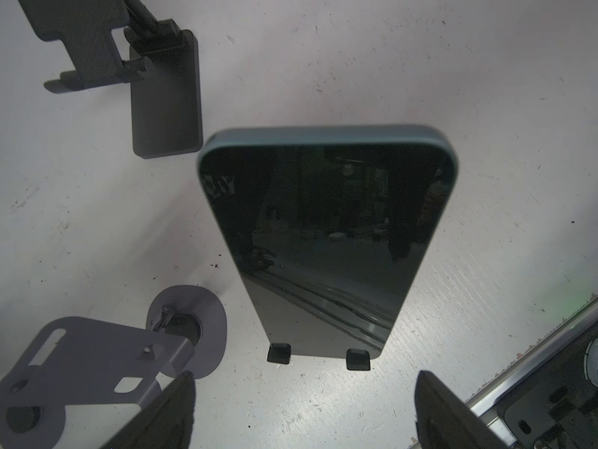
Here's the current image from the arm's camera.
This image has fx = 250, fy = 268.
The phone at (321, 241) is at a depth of 8.7 cm.
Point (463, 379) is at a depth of 21.7 cm.
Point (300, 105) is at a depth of 24.8 cm.
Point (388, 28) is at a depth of 24.6 cm.
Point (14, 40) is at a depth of 28.4 cm.
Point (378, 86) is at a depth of 24.3 cm.
